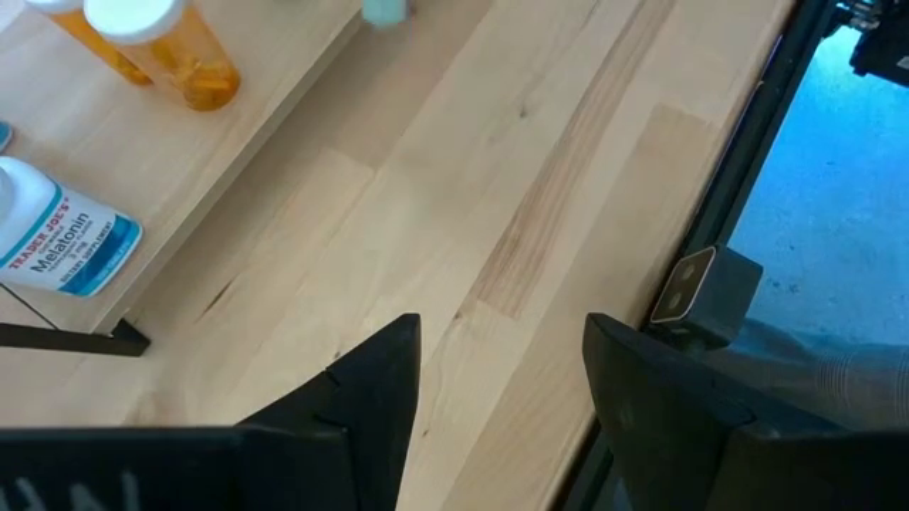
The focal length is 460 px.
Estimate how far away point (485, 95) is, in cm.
32.1
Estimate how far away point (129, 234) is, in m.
0.243
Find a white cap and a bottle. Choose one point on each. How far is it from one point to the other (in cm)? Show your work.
White cap: at (131, 22), depth ≈ 21.3 cm
Bottle: at (67, 239), depth ≈ 21.3 cm
Offset across the image ≈ 10.6 cm
Depth offset = 21.3 - 21.3 = 0.0 cm
Total distance = sqrt(offset across the image^2 + depth offset^2) = sqrt(10.6^2 + 0.0^2) = 10.6 cm
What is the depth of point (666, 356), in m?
0.080
